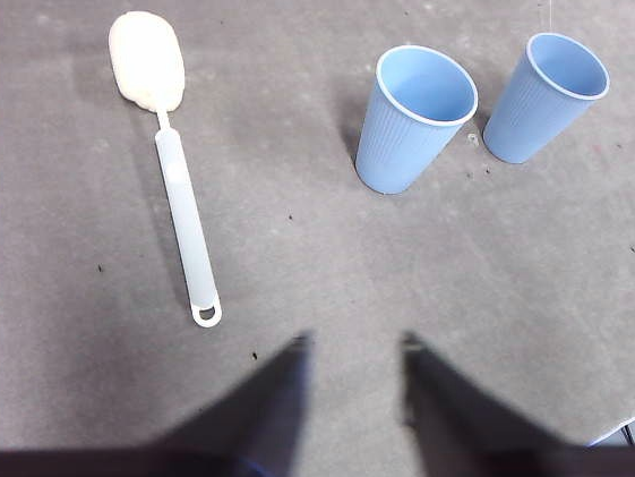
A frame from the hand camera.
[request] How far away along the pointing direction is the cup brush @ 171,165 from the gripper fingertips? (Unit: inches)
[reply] 10.8in or so.
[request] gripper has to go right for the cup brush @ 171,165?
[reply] No.
